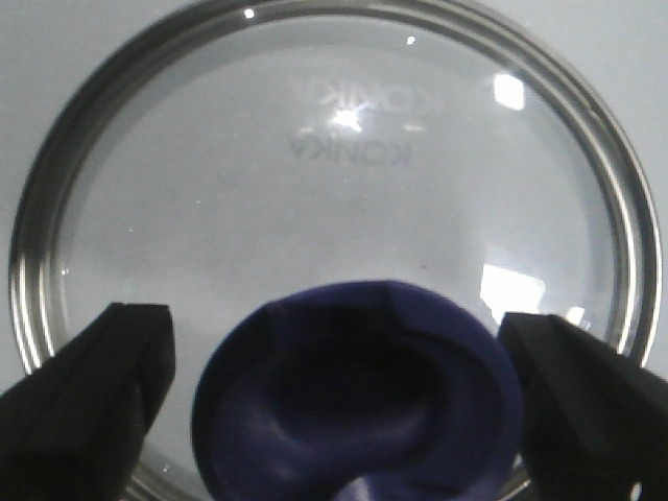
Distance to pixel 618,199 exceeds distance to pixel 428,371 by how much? 4.3 cm
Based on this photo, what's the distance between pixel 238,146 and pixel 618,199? 10.5 cm
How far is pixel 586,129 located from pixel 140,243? 12.6 cm
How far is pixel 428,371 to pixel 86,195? 10.3 cm
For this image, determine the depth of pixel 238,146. 14.0 cm
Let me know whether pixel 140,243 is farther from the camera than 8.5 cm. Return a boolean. true
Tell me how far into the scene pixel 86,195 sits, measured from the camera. 14.2 cm
